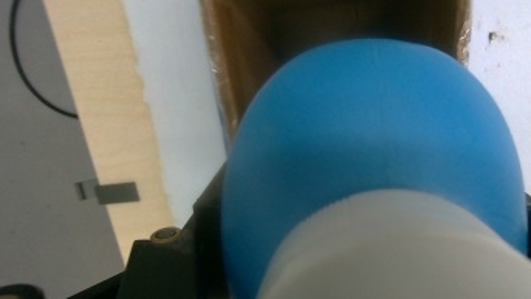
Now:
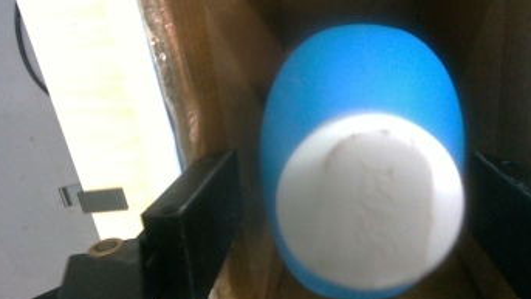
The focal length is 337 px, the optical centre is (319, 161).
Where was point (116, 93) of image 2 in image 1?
[134, 99]
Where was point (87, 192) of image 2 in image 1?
[103, 186]
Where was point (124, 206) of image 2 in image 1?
[136, 198]
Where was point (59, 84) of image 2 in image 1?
[83, 91]
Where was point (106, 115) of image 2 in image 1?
[124, 118]
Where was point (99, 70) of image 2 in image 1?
[120, 79]
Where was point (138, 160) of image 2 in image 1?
[151, 157]
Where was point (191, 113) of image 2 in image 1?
[232, 113]
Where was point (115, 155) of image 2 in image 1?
[130, 153]
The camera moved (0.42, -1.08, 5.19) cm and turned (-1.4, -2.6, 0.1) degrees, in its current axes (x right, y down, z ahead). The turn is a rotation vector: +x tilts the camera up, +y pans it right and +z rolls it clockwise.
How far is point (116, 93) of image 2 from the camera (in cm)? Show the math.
Same point in image 1: (134, 99)
Lens distortion: small
Corrected for the turn = (134, 99) rotated by (1.4, 2.6, -0.1) degrees = (153, 92)
Disparity in x = 153 - 116 = 37 px
Pixels from centre = 153 - 319 = -166 px
Depth = (focal length × move right - pixels from centre × move ahead) / disparity = (337 × 0.42 - (-166) × 5.19) / 37 = (141.54 - (-861.54)) / 37 = 1003.08 / 37 = 27.1 cm
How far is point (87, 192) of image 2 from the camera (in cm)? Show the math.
Same point in image 1: (103, 186)
Lens distortion: small
Corrected for the turn = (103, 186) rotated by (1.4, 2.6, -0.1) degrees = (124, 178)
Disparity in x = 124 - 87 = 37 px
Pixels from centre = 124 - 319 = -195 px
Depth = (focal length × move right - pixels from centre × move ahead) / disparity = (337 × 0.42 - (-195) × 5.19) / 37 = (141.54 - (-1012.05)) / 37 = 1153.59 / 37 = 31.2 cm
